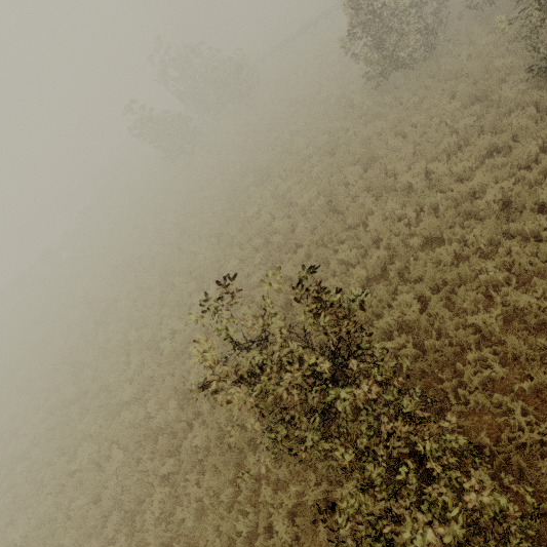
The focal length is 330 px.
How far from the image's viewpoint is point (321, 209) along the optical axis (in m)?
11.9

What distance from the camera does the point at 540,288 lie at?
609cm

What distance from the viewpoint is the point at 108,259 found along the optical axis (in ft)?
78.2

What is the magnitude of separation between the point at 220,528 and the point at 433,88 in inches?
635

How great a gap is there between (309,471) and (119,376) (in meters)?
10.1

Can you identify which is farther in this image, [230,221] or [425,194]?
[230,221]

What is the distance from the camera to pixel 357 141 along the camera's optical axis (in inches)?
535

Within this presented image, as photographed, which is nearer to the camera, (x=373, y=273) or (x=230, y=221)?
(x=373, y=273)

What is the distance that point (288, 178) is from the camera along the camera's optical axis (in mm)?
15140

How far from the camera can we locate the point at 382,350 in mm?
4930

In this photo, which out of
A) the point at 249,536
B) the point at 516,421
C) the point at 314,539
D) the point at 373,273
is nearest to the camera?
the point at 516,421

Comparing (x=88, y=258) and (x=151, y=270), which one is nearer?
(x=151, y=270)

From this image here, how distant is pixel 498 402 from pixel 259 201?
12.0m

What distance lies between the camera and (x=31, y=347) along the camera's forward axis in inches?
862

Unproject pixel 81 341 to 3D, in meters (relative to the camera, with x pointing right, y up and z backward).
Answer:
(-9.97, -3.54, -17.58)

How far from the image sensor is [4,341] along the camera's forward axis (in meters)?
26.6

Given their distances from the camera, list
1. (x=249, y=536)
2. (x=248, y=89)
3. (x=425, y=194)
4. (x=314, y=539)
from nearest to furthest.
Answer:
(x=314, y=539), (x=249, y=536), (x=425, y=194), (x=248, y=89)

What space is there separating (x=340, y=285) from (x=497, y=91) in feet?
26.2

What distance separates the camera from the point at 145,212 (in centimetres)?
2579
